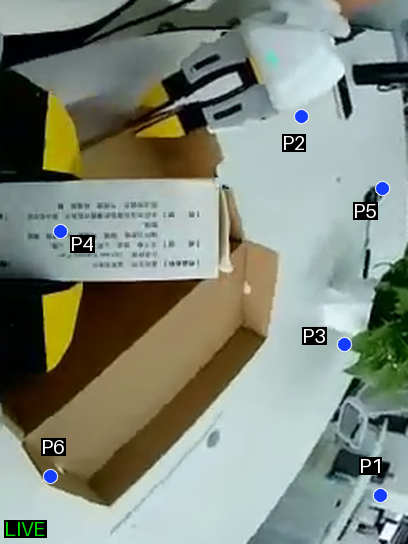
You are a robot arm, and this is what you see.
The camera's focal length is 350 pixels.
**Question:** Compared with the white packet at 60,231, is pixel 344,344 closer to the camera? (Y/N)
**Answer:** N.

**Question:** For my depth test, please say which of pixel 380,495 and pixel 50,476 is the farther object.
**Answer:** Pixel 380,495.

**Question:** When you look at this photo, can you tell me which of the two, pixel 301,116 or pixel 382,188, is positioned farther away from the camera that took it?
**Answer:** Pixel 382,188.

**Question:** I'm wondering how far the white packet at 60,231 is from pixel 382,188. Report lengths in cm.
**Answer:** Approx. 128.2 centimeters.

